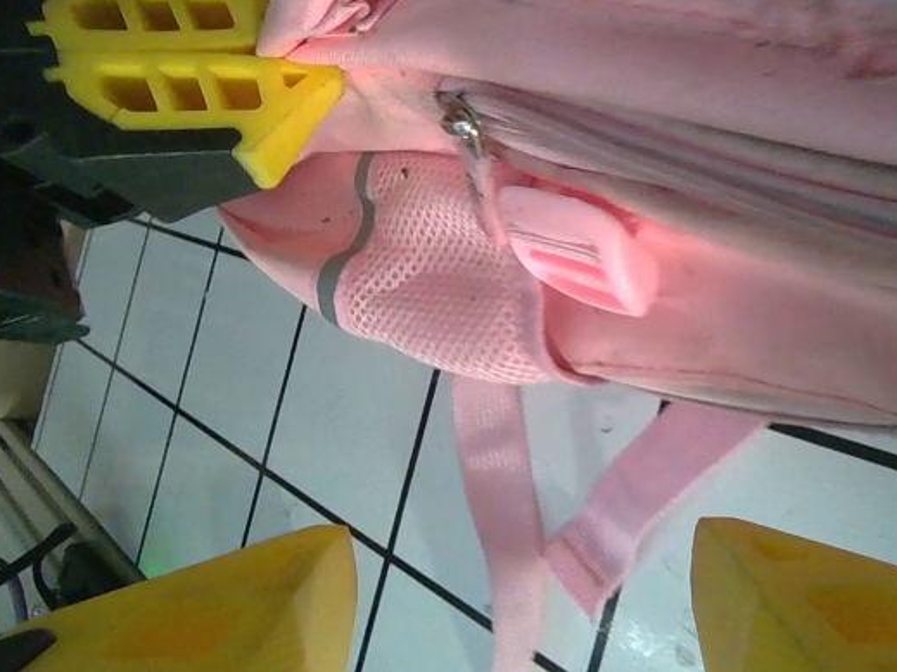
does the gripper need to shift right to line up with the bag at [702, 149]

yep

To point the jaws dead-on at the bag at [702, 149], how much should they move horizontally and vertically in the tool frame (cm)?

right: 3.2 cm / up: 4.5 cm

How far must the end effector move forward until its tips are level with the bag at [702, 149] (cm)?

around 4.8 cm

